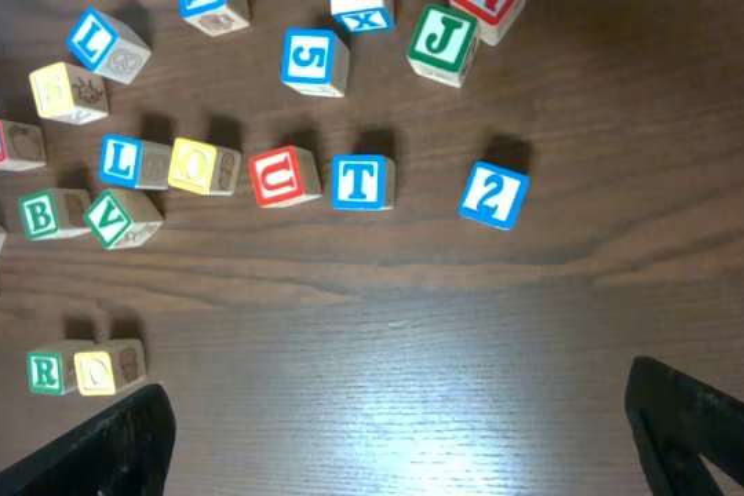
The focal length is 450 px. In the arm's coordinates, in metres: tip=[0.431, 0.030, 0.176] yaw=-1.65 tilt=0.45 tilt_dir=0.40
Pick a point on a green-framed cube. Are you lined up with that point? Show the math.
Green-framed cube: at (53, 207)
Going straight down, the gripper lands at: (451, 294)
Error right in the image ≈ -0.265 m
Error up in the image ≈ 0.054 m
Image right, in the arm's axes = (cos(yaw), sin(yaw)) = (cos(-1.65), sin(-1.65)) = (-0.079, -0.997)
Image up, in the arm's axes = (-sin(yaw), cos(yaw)) = (0.997, -0.079)
Move = error right × image right + error up × image up = -0.265 × (-0.079, -0.997) + 0.054 × (0.997, -0.079) = (0.075, 0.260) m
Target = tip + move = (0.431, 0.030) + (0.075, 0.260) = (0.506, 0.290) m
Distance to move = √(0.075² + 0.260²) = 0.271 m
Lined up (within 0.02 m)? 0.271 ≥ 0.02, so no
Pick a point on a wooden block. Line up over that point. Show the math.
Wooden block: at (68, 88)
Going straight down, the gripper lands at: (451, 294)
Error right in the image ≈ -0.246 m
Error up in the image ≈ 0.132 m
Image right, in the arm's axes = (cos(yaw), sin(yaw)) = (cos(-1.65), sin(-1.65)) = (-0.079, -0.997)
Image up, in the arm's axes = (-sin(yaw), cos(yaw)) = (0.997, -0.079)
Move = error right × image right + error up × image up = -0.246 × (-0.079, -0.997) + 0.132 × (0.997, -0.079) = (0.151, 0.235) m
Target = tip + move = (0.431, 0.030) + (0.151, 0.235) = (0.582, 0.265) m
Distance to move = √(0.151² + 0.235²) = 0.279 m
Lined up already (within 0.02 m)? 0.279 ≥ 0.02, so no
